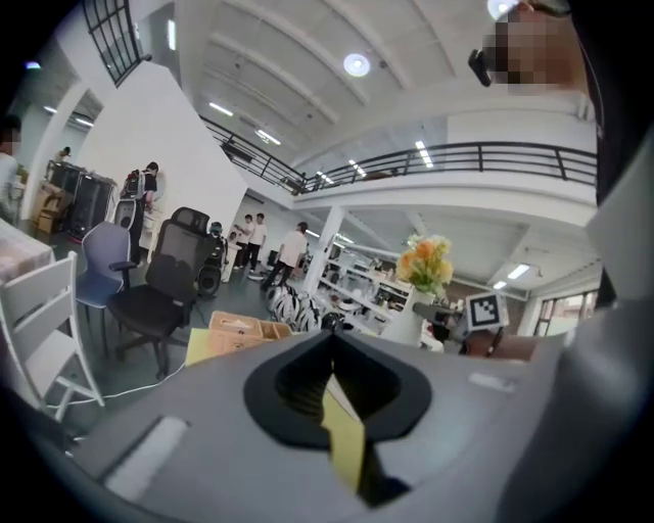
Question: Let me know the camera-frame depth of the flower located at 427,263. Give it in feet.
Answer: 1.0

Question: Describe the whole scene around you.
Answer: You are in a large, bright indoor workspace with a high white ceiling and an upper level edged by dark railings. Several chairs stand on the left, people are standing in the background, and a bunch of orange and yellow flowers is on the right. A black gripper is in front of you above a grey surface.

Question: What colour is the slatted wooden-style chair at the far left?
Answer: The slatted chair is white.

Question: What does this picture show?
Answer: It shows a wide-angle view from your gripper of an open indoor workspace with chairs, flowers, shelves and several people.

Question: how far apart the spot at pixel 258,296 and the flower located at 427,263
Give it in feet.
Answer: 10.5

